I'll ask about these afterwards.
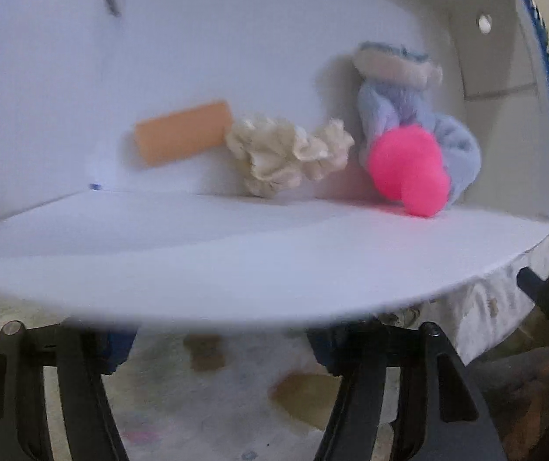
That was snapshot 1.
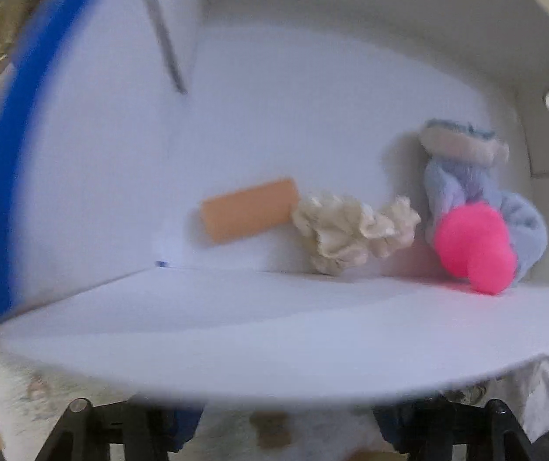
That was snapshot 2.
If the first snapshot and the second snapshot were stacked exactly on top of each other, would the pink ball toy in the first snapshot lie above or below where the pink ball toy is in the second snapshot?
above
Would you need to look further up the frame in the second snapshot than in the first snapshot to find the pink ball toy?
no
